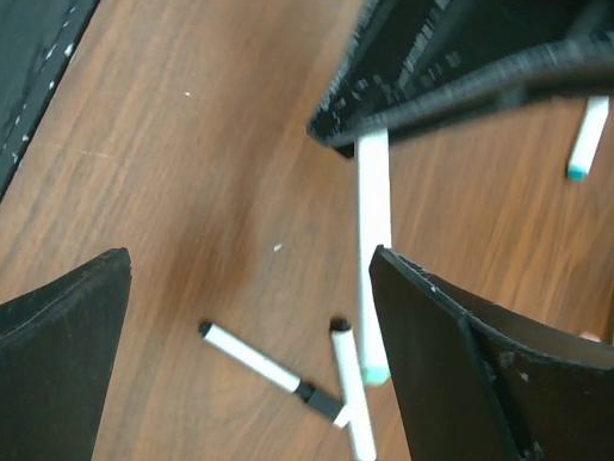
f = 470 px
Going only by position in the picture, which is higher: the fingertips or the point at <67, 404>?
The fingertips

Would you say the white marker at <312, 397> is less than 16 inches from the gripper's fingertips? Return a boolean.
True

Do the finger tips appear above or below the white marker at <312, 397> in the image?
Above

